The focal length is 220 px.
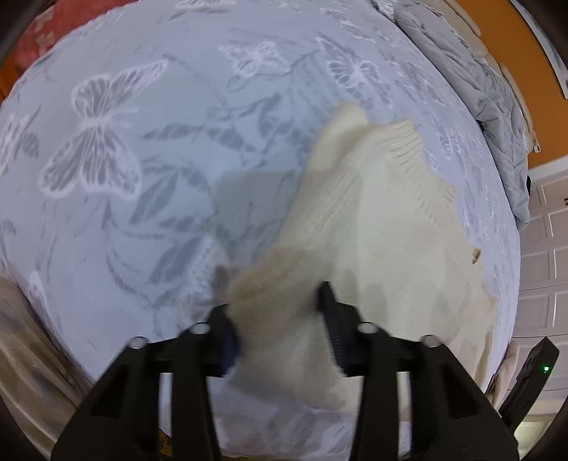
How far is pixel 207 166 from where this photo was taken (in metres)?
0.13

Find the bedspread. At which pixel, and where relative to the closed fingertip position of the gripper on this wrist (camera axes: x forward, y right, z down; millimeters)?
[159,159], offset (-11, -79, -80)

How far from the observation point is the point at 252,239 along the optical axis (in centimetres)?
13.6

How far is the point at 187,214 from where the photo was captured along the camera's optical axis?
0.12 meters

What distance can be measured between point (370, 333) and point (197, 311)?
0.312 feet

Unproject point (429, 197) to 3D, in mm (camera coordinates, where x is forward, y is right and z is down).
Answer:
(194, 156, -35)

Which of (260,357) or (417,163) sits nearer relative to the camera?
(260,357)

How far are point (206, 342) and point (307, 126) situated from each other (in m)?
0.17

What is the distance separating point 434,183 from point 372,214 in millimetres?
124

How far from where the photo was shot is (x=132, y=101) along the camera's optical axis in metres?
0.12

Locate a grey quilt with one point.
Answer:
(472, 82)

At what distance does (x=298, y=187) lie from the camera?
0.15 meters

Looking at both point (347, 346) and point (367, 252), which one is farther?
point (367, 252)

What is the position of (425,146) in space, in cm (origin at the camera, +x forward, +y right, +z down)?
(25.6, 21.1, -12.4)

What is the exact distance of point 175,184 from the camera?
0.12 m

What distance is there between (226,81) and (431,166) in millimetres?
281

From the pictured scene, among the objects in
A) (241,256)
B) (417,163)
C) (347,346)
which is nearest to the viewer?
(347,346)

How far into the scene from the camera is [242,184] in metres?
0.14

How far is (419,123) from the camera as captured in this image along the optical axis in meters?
0.27
